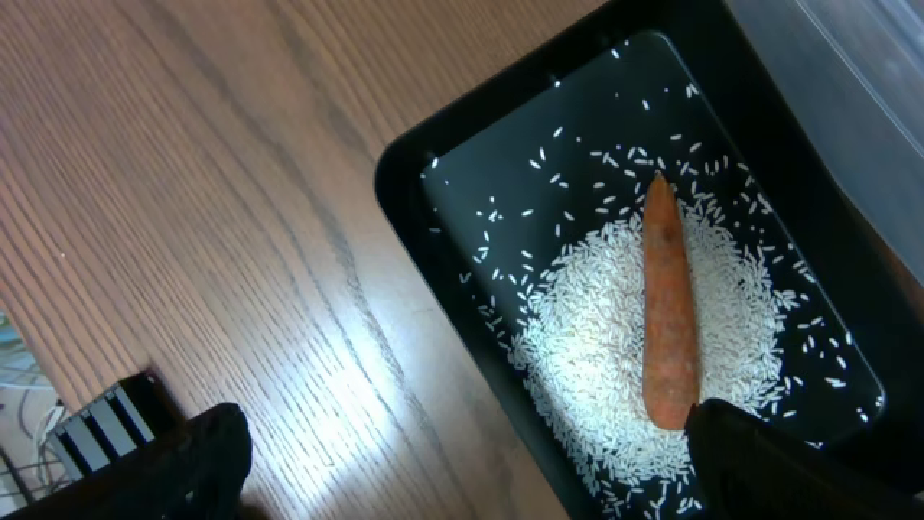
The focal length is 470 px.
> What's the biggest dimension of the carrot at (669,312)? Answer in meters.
0.123
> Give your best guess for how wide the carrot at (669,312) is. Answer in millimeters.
23
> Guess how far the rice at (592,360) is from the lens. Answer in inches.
10.2
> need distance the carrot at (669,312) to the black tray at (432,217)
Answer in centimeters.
13.5
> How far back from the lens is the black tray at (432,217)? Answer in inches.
10.4
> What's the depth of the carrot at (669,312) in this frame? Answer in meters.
0.235
